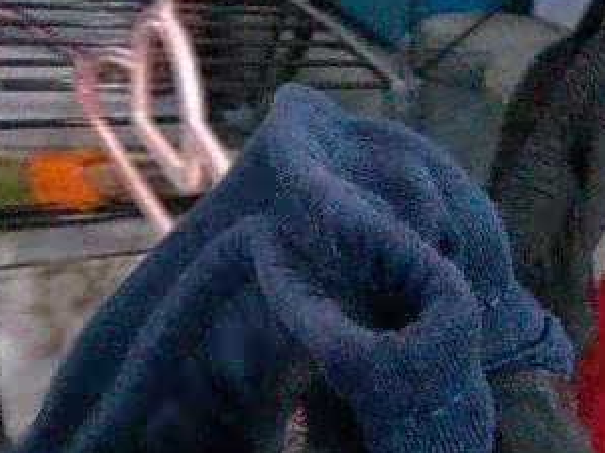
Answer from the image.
Measured from the camera, is the surface at column 315, row 449 farther than the surface at column 585, row 81? Return JSON.
Answer:
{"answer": false}
Measured from the camera, is the navy garment seen at column 382, row 379 farther than the surface at column 214, row 294? Return JSON.
Answer:
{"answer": false}
Measured from the camera, is the surface at column 142, row 373 farther than the surface at column 281, row 272? Return JSON.
Answer:
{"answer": true}
Along the viewing direction, how far away is the surface at column 287, row 244, in mm? Return JSON.
Answer:
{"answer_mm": 81}
For this image, determine the depth of the surface at column 331, row 244. Answer in mm. Return JSON.
Answer:
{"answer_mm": 74}
